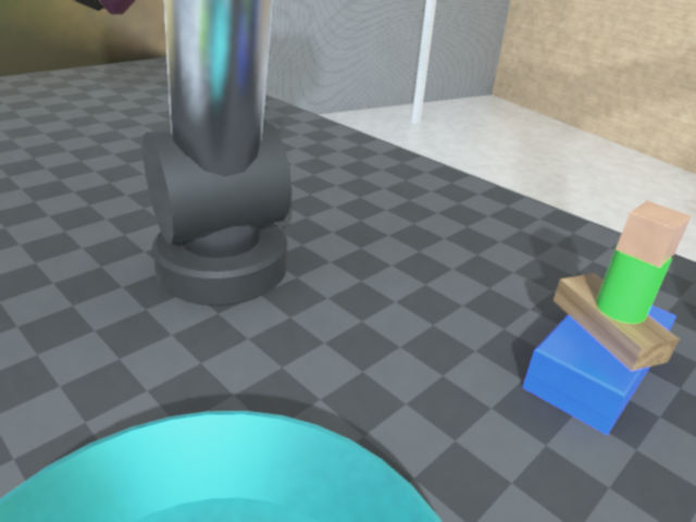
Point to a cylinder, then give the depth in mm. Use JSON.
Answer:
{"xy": [630, 288], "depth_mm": 370}

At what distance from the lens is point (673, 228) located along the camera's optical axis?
340 millimetres

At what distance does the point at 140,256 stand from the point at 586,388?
40.5cm

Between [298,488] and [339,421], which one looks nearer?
[298,488]

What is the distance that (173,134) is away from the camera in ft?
1.36

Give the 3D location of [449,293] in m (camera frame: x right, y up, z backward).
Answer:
(0.094, -0.030, -0.507)

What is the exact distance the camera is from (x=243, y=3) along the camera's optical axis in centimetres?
34.0

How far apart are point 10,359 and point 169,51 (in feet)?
0.82

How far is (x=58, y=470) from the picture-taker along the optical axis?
0.907ft

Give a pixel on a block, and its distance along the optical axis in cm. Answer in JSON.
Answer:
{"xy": [613, 333], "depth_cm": 38.1}

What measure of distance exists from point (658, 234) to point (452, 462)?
0.20 metres

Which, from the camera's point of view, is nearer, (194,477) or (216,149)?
(194,477)

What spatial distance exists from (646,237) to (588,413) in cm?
12.5

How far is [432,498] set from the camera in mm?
325

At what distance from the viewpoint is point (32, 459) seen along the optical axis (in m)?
0.33

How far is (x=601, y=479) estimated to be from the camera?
344 millimetres

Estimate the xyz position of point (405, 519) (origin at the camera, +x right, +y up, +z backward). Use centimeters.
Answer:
(2.9, -12.9, -27.4)

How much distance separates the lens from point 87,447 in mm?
287

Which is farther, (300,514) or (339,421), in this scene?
(339,421)
